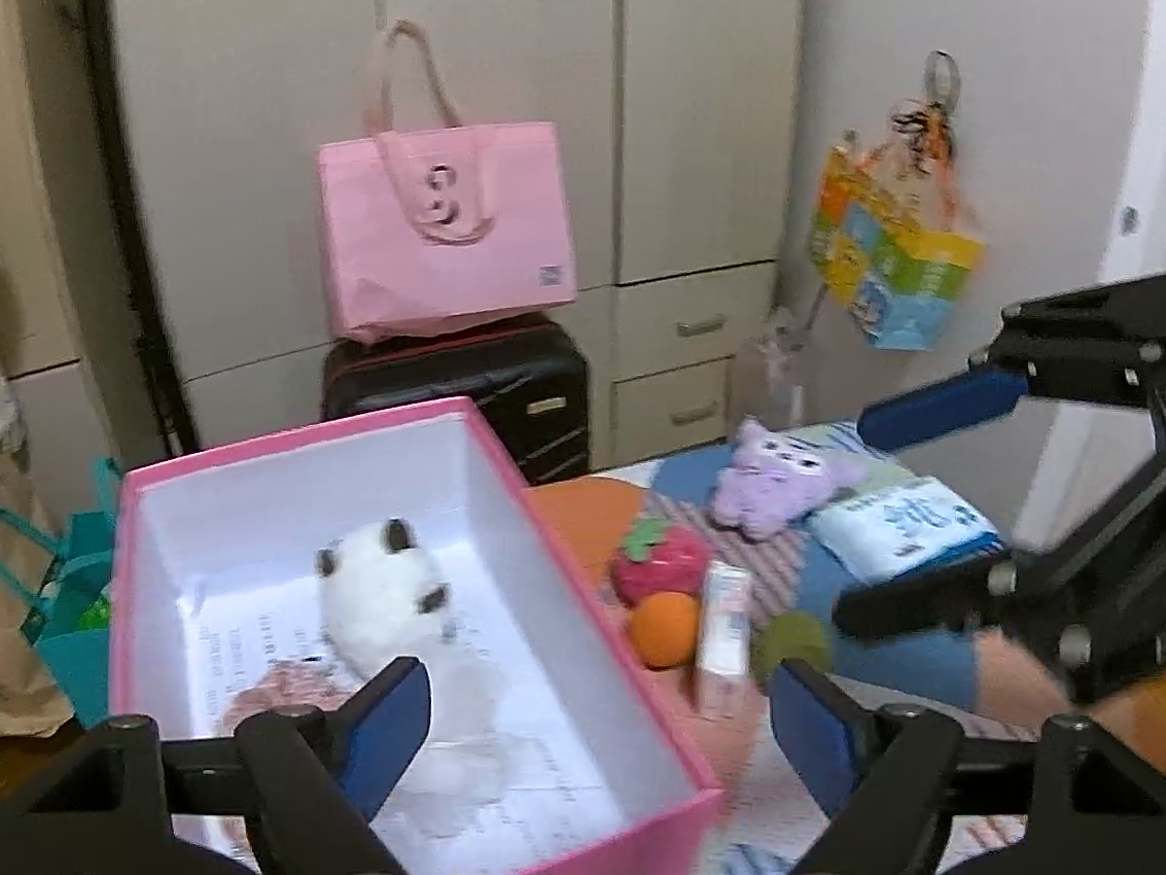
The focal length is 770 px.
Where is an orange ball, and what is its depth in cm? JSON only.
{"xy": [667, 630], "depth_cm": 40.5}
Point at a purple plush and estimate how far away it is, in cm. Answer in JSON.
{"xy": [775, 481], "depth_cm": 51.3}
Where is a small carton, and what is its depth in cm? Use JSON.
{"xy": [723, 625], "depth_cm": 39.3}
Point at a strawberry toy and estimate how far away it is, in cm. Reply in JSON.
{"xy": [664, 558], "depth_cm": 44.6}
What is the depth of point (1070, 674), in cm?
12.8
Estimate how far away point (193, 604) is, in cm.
42.3
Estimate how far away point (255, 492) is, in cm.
41.1
